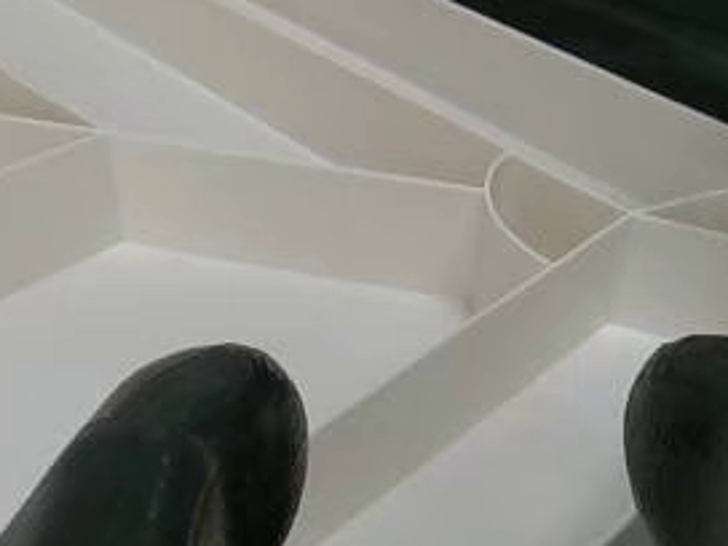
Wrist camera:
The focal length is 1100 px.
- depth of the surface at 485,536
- 18.0 cm.
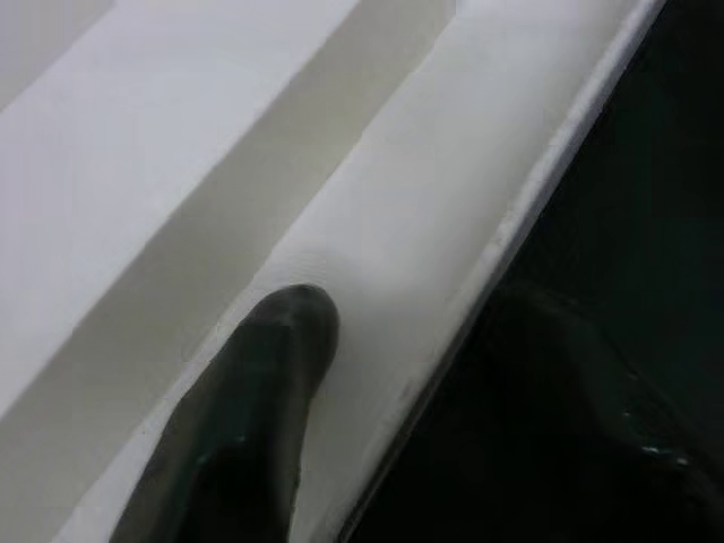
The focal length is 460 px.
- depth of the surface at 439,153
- 12.3 cm.
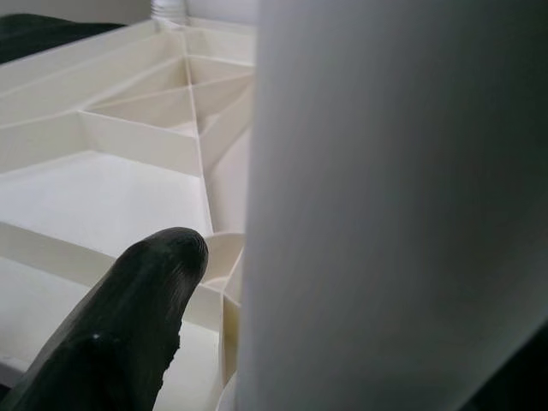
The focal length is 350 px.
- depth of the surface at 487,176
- 8.0 cm.
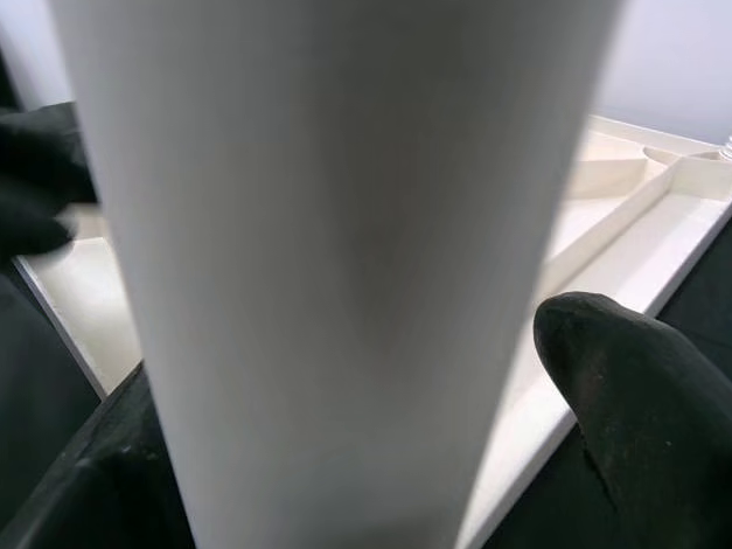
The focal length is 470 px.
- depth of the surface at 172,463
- 6.3 cm.
